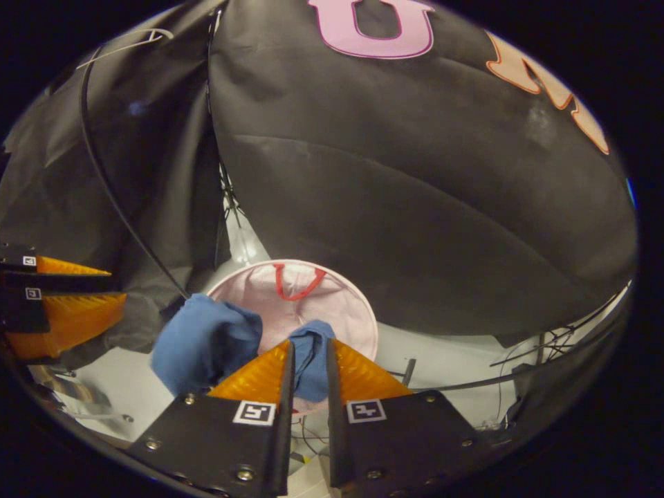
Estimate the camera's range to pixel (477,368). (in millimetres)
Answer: 751
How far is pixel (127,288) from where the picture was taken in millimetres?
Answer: 623
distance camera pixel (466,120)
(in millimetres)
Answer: 276
